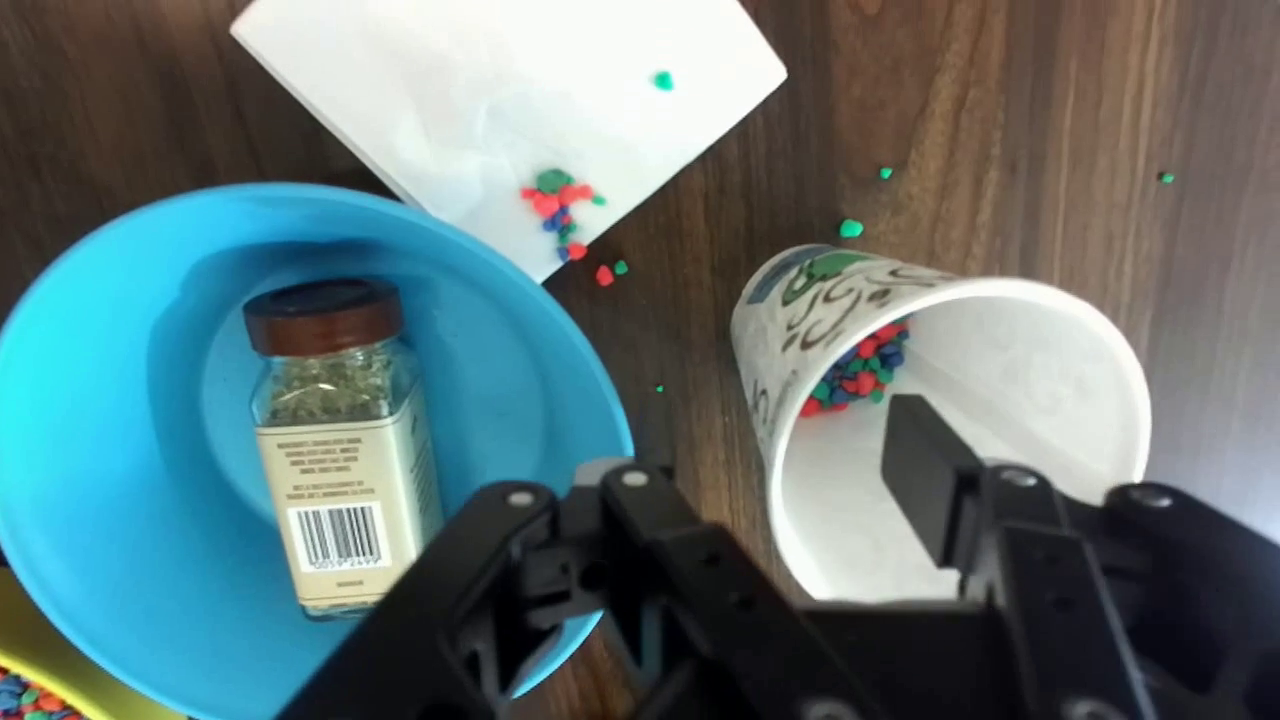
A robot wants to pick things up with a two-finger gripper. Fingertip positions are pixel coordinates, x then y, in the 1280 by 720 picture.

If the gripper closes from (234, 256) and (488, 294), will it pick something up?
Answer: No

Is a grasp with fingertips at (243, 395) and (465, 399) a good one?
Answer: Yes

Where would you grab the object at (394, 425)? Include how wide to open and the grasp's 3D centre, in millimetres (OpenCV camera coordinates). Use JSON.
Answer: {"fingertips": [[253, 454], [472, 428]], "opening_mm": 74, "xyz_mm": [-97, 27, 252]}

